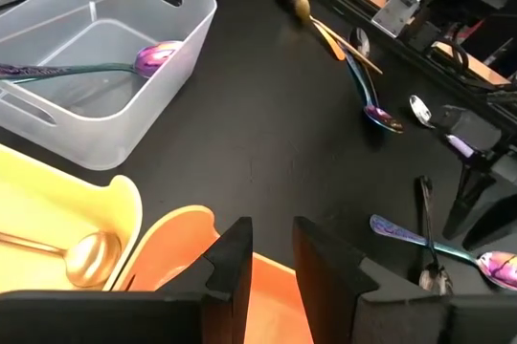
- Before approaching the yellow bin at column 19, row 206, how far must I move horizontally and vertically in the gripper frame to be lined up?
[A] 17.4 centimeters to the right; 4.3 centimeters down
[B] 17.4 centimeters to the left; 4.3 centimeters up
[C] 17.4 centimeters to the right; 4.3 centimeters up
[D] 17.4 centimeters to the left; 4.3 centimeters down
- D
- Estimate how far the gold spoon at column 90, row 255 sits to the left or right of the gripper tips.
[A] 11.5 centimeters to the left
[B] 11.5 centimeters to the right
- A
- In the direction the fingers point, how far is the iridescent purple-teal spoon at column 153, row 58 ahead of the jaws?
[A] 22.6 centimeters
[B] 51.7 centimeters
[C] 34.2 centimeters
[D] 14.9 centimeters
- A
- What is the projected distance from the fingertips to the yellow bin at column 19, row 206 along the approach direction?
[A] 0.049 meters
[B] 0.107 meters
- B
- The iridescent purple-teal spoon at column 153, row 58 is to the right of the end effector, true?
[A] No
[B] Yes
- A
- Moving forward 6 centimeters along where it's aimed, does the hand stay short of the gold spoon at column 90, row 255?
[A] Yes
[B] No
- A
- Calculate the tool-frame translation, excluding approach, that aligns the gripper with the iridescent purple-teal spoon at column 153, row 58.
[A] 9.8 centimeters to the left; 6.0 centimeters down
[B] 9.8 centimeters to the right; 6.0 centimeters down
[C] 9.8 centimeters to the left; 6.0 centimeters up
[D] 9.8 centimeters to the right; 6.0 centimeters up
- C
